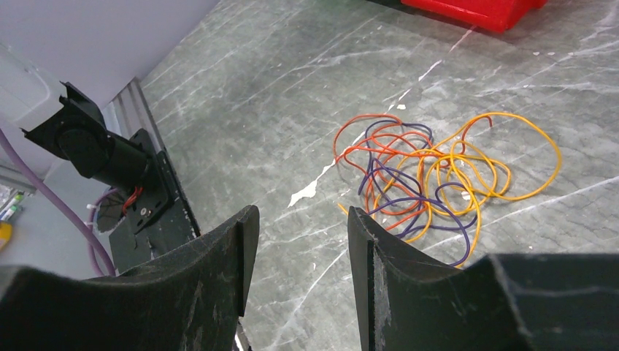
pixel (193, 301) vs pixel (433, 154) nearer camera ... pixel (193, 301)
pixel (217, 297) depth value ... 86 millimetres
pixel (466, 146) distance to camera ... 268 millimetres
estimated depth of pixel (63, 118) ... 353 millimetres
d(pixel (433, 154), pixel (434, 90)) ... 73 millimetres
